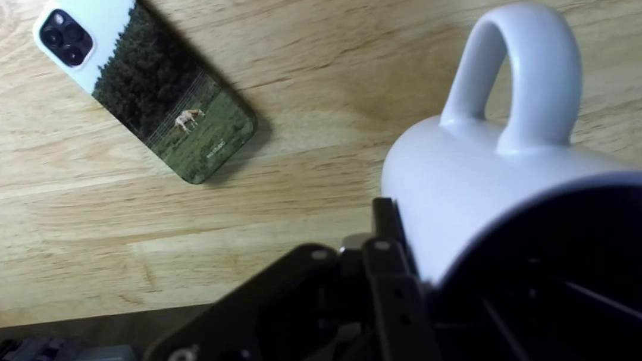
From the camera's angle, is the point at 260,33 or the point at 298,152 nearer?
the point at 260,33

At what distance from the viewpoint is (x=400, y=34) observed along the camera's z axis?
26.5 cm

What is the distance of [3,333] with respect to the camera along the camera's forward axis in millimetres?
1500

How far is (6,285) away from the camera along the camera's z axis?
15.81 inches

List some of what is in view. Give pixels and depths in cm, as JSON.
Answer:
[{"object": "phone", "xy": [146, 73], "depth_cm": 28.6}]

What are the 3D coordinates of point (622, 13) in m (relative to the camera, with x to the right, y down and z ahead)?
(0.169, -0.094, 0.245)

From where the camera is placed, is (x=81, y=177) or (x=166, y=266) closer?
(x=81, y=177)

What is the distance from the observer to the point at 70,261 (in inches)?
14.93

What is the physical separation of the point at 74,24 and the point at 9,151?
0.421 ft

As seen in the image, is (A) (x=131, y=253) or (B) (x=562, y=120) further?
(A) (x=131, y=253)

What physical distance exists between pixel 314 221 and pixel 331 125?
3.06 inches

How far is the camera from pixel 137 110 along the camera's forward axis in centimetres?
29.9

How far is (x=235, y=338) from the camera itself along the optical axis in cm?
9.0

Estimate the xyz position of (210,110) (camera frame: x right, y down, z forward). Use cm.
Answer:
(-7.4, -4.7, 29.2)

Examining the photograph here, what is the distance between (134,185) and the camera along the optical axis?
0.336 meters

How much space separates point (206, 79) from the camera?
11.14 inches

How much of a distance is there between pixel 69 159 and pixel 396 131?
0.810 ft

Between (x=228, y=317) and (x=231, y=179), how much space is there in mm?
234
